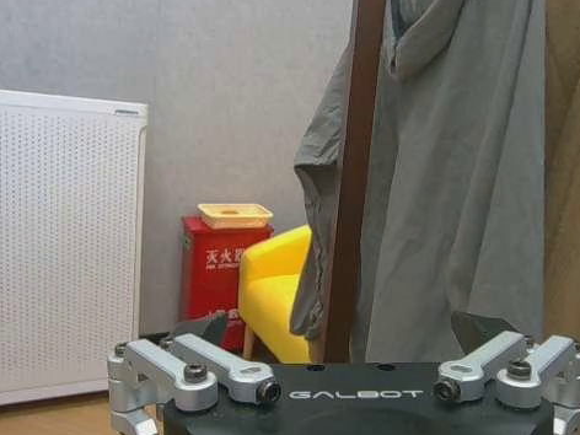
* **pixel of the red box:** (215, 278)
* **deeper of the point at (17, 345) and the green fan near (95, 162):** green fan not visible
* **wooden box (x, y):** wooden box not visible
